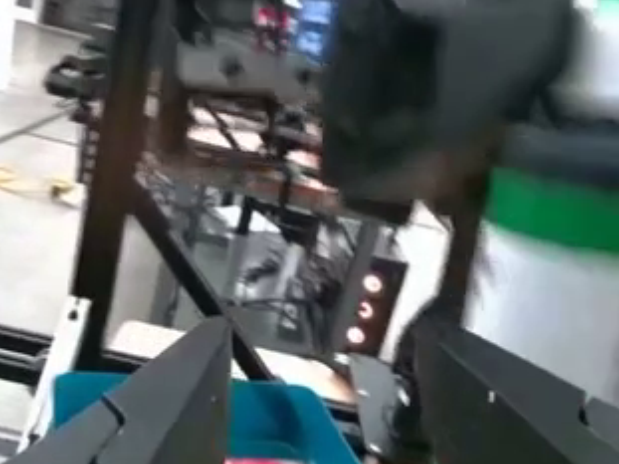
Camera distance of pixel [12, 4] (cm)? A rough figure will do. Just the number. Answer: 499
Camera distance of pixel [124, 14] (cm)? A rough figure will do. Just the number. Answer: 55
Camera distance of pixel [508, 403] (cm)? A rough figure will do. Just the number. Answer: 8
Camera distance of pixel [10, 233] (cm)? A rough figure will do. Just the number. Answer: 305
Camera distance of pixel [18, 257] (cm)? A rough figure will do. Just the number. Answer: 283
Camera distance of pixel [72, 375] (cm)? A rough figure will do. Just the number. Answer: 56
